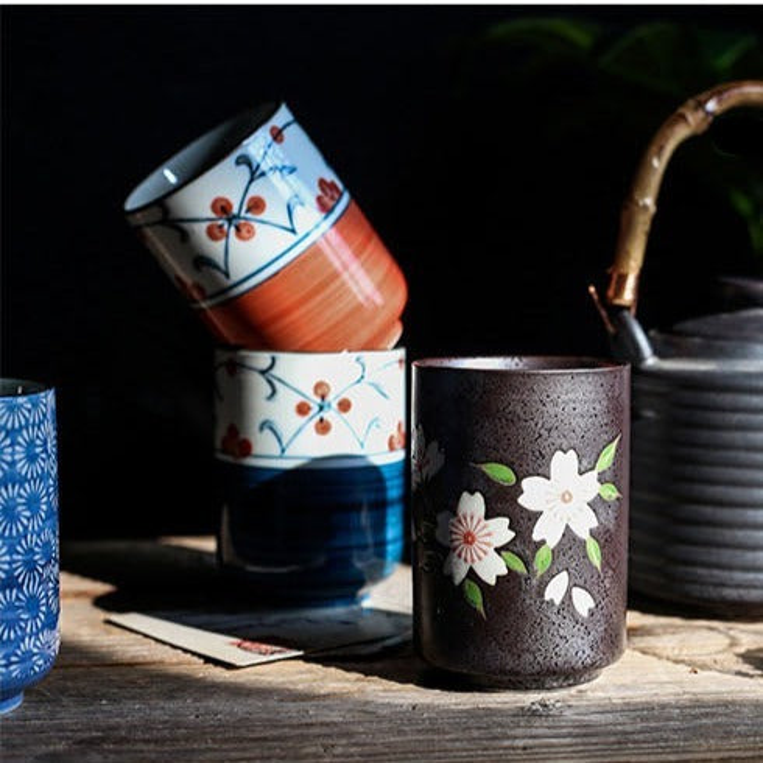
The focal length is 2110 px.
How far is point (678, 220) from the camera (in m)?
0.84
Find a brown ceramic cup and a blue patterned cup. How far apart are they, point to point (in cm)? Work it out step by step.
Brown ceramic cup: pixel (520, 516), depth ≈ 61.6 cm
Blue patterned cup: pixel (312, 471), depth ≈ 70.3 cm
Gap in the image plane ≈ 6.4 cm
Depth gap = 70.3 − 61.6 = 8.7 cm
Distance = √(gap in the image plane² + depth gap²) = √(6.4² + 8.7²) = 10.8 cm
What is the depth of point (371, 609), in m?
0.72
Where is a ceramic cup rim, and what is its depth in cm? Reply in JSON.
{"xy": [520, 365], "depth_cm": 65.7}
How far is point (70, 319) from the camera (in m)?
0.84
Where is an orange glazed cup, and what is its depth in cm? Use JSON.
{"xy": [268, 242], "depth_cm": 68.7}
